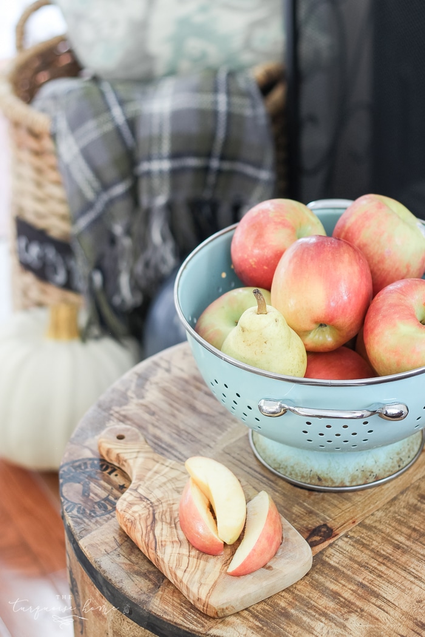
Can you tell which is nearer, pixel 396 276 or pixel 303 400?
pixel 303 400

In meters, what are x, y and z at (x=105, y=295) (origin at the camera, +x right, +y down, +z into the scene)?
(-0.23, -0.05, 1.40)

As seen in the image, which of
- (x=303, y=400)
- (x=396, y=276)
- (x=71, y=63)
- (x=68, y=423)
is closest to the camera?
(x=303, y=400)

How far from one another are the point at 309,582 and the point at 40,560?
2.62 feet

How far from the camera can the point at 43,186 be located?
145cm

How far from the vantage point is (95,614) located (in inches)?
23.2

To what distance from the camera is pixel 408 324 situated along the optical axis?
1.82ft

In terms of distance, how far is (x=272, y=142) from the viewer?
1.41 metres

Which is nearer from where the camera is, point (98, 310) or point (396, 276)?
point (396, 276)

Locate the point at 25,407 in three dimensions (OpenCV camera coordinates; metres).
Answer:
(-0.37, 0.18, 1.30)

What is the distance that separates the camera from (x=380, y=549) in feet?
1.91

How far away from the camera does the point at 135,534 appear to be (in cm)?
57

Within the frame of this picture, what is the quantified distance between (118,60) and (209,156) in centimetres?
30

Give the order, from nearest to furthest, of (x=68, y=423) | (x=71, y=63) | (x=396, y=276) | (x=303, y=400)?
(x=303, y=400), (x=396, y=276), (x=68, y=423), (x=71, y=63)

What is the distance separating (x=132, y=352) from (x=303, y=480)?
2.79 feet

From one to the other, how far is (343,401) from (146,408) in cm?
30

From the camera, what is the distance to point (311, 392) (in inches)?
20.9

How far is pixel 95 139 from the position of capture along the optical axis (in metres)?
1.31

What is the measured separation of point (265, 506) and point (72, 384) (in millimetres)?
811

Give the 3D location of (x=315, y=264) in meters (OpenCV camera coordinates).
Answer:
(0.09, -0.05, 0.58)

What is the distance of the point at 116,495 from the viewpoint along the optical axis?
65cm

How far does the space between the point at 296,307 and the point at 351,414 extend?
0.11 m
